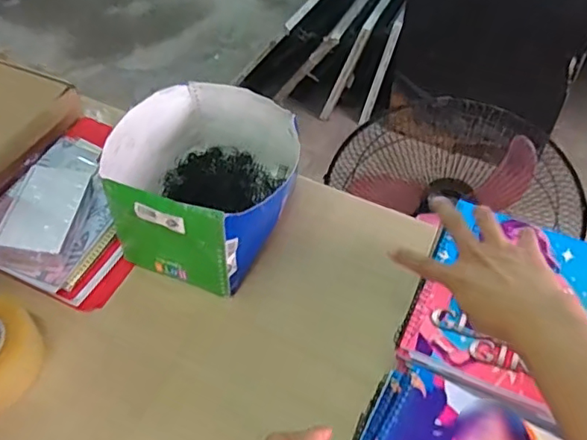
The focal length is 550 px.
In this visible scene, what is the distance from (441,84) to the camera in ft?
6.979

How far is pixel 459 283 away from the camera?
45.1cm

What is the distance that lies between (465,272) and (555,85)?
1.793 metres

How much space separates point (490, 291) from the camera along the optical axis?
16.42 inches

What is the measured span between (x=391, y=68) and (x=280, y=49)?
515mm

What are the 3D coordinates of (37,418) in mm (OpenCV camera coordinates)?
(-275, 213, 585)

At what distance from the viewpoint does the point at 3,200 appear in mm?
733

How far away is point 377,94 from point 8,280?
1984 millimetres

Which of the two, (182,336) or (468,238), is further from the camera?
(182,336)

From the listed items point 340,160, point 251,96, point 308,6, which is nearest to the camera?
point 251,96

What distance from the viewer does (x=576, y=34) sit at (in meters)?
1.854

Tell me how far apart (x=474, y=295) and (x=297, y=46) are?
217.2 centimetres

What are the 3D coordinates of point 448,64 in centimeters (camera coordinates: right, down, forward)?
(57.5, -57.8, 207.8)

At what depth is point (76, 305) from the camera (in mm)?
670

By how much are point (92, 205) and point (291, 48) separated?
1.854m

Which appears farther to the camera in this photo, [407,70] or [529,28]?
[407,70]

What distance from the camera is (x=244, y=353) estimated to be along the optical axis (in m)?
0.642

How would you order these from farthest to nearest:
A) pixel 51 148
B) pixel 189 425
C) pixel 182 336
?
1. pixel 51 148
2. pixel 182 336
3. pixel 189 425

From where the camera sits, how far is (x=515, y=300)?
39.6cm

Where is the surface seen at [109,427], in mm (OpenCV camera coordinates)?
(-198, 223, 587)

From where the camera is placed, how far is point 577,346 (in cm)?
34.4

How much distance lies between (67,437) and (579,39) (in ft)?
6.341

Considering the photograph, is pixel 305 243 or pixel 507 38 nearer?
pixel 305 243
